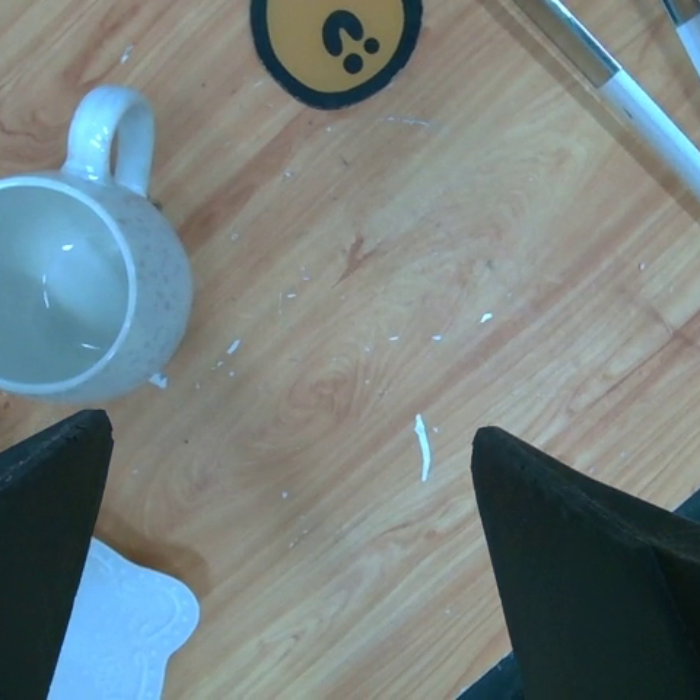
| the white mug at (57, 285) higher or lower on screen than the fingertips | Higher |
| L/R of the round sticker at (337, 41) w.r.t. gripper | Right |
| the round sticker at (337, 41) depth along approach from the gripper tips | 23.0 cm |
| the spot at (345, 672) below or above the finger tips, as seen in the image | Below |
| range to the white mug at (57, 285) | 30.4 cm |
